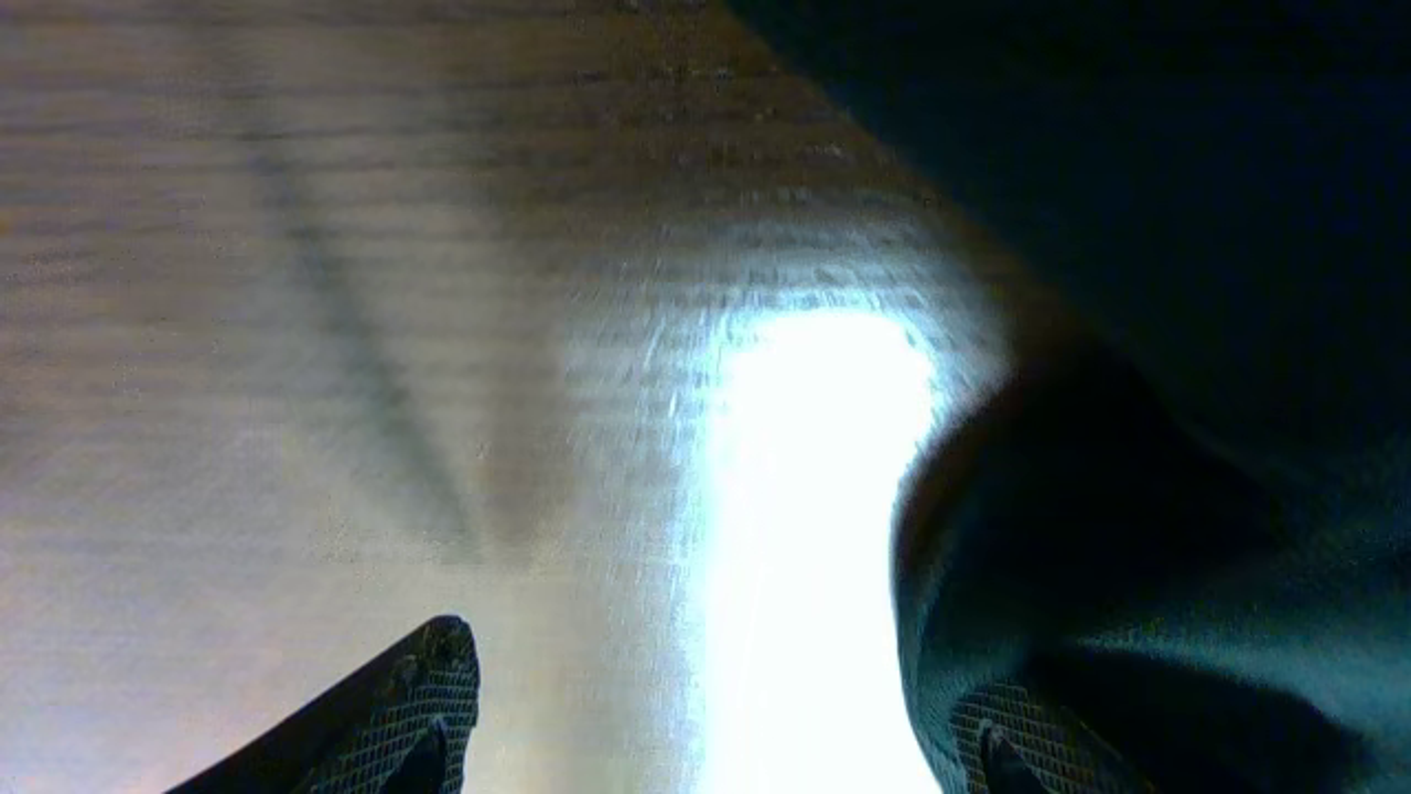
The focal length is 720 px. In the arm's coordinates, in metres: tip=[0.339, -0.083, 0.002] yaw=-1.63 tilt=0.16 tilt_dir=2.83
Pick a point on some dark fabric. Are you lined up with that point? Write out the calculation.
Dark fabric: pixel (1169, 140)
Spot straight below the gripper: (707, 590)
Offset right in the image ~ 0.035 m
Offset up in the image ~ 0.067 m
Image right, in the arm's axes = (cos(yaw), sin(yaw)) = (cos(-1.63), sin(-1.63)) = (-0.059, -0.998)
Image up, in the arm's axes = (-sin(yaw), cos(yaw)) = (0.998, -0.059)
Move = offset right * image right + offset up * image up = 0.035 * (-0.059, -0.998) + 0.067 * (0.998, -0.059) = (0.065, -0.039) m
Goal = tip + move = (0.339, -0.083) + (0.065, -0.039) = (0.404, -0.122) m
Length of the move = sqrt(0.065**2 + (-0.039)**2) = 0.076 m
Lined up (within 0.02 m)? 0.076 >= 0.02, so no
